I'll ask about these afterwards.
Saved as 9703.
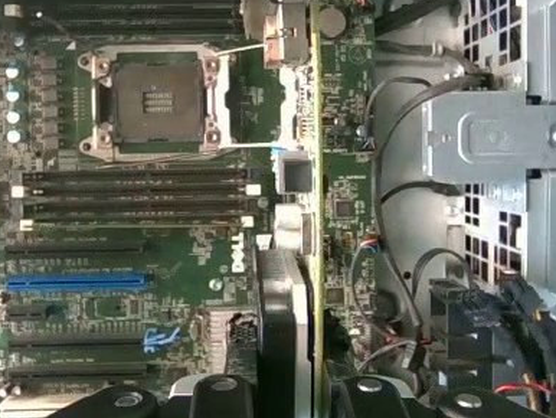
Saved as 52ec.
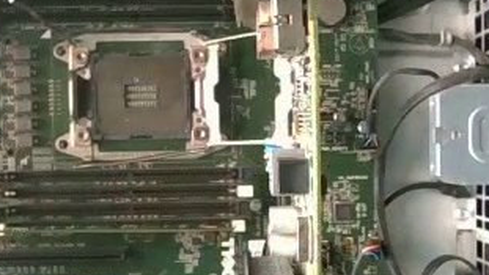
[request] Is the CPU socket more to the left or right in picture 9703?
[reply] left
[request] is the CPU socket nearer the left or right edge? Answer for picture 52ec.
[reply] left
